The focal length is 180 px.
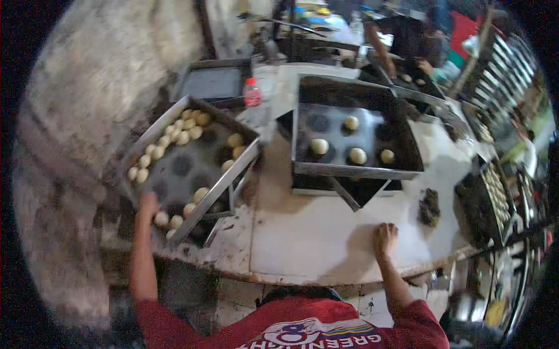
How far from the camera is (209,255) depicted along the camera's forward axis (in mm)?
512

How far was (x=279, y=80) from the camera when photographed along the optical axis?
2.819 ft

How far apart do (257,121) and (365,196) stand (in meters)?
0.531

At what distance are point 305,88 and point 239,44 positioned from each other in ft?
5.462

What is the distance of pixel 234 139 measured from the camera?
1.807 feet

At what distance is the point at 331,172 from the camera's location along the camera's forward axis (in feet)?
1.689

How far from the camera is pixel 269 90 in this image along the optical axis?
81.2 cm

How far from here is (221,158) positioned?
20.63 inches

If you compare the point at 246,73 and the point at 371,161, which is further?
the point at 246,73

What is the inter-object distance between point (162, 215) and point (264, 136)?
47.9 centimetres

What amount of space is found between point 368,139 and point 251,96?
1.509ft

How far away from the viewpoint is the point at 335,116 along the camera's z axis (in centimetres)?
57.9

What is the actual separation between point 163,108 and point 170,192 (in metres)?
0.580

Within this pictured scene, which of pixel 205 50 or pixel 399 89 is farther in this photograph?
pixel 205 50

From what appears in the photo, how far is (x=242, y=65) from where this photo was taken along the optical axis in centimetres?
84.1

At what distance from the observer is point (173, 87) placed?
2.494 feet

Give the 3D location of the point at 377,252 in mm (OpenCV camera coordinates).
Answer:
(291, 246, 483)

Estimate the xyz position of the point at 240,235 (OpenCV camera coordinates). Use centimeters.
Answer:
(-15.2, 19.8, 55.8)

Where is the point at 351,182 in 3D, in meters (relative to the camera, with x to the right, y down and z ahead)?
(0.190, 0.021, 0.506)

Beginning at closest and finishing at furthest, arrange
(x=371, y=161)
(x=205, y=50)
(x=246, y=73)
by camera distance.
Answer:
(x=371, y=161), (x=246, y=73), (x=205, y=50)

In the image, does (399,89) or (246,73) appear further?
(246,73)

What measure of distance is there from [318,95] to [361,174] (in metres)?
0.323

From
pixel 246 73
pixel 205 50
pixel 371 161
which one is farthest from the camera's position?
pixel 205 50
